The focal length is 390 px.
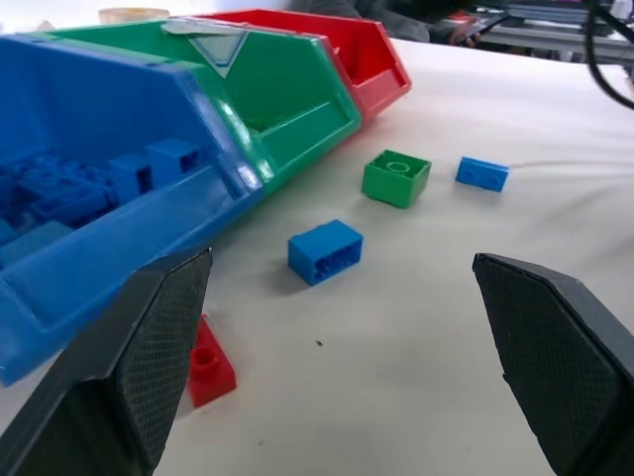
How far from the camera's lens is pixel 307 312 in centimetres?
16.3

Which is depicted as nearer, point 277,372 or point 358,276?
point 277,372

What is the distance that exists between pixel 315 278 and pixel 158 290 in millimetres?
111

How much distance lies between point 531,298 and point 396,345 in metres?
0.078

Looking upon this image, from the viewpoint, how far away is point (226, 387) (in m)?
0.129

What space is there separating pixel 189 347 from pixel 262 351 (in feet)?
0.201

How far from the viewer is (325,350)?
14.7 centimetres

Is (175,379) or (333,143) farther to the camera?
(333,143)

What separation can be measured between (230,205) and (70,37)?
0.566 feet

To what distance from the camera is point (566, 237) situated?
216 mm

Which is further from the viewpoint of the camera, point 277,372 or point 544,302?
point 277,372

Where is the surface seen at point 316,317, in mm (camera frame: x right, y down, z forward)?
(0, 32, 161)

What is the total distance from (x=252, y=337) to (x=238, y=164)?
7.7 cm

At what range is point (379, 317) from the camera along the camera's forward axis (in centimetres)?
16.3

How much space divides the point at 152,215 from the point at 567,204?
0.246 meters

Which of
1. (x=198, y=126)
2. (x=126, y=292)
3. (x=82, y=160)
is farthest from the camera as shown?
(x=82, y=160)

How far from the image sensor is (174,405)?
78mm

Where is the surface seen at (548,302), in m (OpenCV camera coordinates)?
(0.044, 0.012, 0.073)

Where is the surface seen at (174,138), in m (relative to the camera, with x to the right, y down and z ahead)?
(-0.066, -0.048, 0.182)

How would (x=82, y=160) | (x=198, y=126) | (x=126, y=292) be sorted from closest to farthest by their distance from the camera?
1. (x=126, y=292)
2. (x=198, y=126)
3. (x=82, y=160)

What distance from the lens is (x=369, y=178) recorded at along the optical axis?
238 millimetres

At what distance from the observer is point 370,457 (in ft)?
0.371

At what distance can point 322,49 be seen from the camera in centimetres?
25.7
